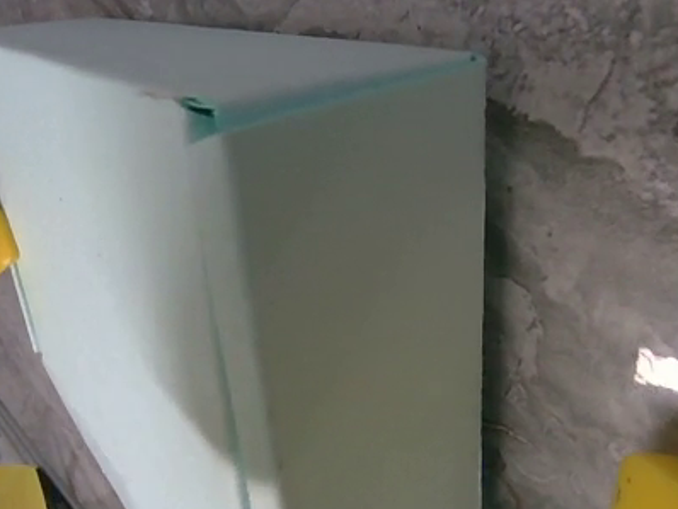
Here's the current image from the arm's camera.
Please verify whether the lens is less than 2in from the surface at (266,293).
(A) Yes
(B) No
B
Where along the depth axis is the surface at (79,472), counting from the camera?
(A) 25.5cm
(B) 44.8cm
B
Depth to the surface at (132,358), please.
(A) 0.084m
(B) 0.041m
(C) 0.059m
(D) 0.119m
D
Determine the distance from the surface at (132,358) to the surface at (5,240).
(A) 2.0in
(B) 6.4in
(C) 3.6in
C
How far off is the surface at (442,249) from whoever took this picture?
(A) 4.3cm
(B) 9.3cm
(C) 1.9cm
B
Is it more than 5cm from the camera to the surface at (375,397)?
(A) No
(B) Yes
B
